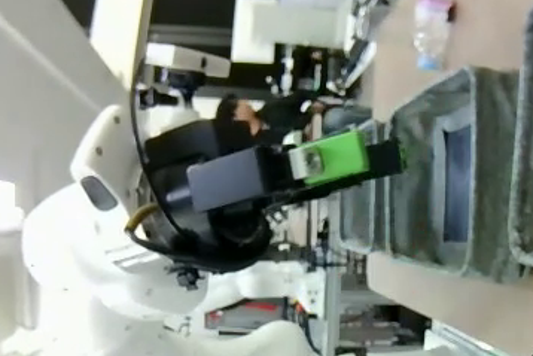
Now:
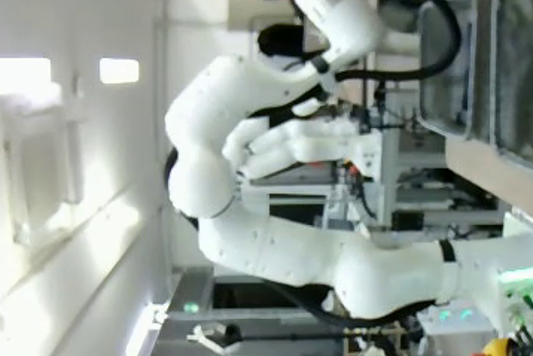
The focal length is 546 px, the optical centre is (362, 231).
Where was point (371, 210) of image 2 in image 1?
[316, 347]
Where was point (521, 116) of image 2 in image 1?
[414, 226]
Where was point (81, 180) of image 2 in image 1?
[37, 308]
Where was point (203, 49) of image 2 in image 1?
hidden
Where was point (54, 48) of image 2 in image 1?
[19, 174]
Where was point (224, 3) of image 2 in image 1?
hidden
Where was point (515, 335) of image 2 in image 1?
out of view
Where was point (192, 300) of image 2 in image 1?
out of view
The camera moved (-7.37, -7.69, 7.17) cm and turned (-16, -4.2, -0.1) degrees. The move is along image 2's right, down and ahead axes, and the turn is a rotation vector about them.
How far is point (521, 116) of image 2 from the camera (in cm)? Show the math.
Match in image 1: (414, 226)
Lens distortion: too large to triangulate
Estimated depth ~ 68.3 cm
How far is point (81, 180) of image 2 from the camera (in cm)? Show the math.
Match in image 1: (37, 308)
Lens distortion: too large to triangulate
Estimated depth ~ 334.9 cm
